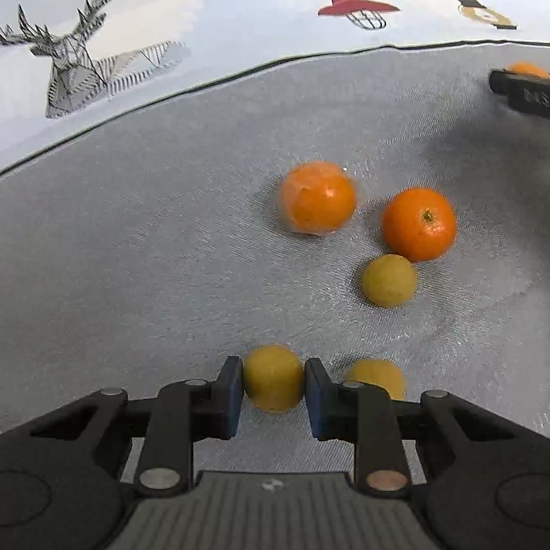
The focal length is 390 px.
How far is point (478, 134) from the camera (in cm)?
21.8
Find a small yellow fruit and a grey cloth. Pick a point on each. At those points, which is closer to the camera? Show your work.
Small yellow fruit: at (273, 377), depth ≈ 13.5 cm
Grey cloth: at (79, 263), depth ≈ 19.7 cm
Comparison: 13.5 < 19.7
Closer to the camera: small yellow fruit
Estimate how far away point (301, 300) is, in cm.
18.7
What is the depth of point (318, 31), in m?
0.257
